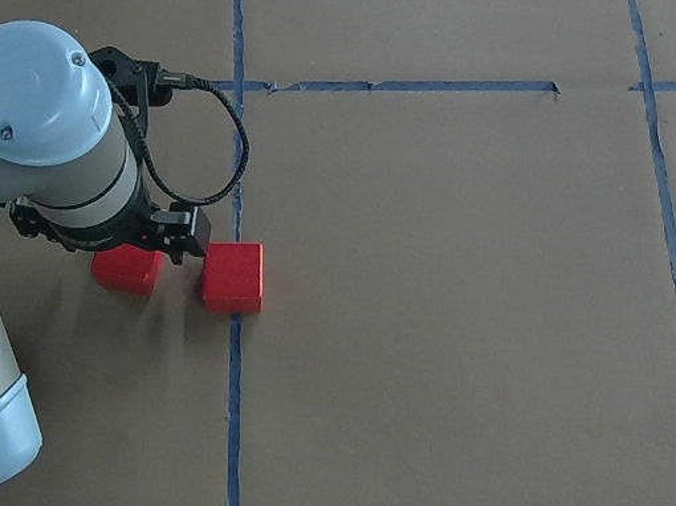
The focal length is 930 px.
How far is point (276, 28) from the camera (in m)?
0.92
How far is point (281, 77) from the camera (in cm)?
89.9
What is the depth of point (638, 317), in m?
0.82
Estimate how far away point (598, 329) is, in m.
0.82
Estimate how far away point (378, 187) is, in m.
0.86
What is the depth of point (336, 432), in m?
0.79
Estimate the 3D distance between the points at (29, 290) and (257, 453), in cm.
24.7
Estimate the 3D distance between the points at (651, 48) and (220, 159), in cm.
44.1
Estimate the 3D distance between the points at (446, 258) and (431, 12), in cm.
26.0
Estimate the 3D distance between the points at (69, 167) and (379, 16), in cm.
49.4
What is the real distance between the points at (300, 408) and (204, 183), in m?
0.22
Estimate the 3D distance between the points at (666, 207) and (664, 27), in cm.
19.5
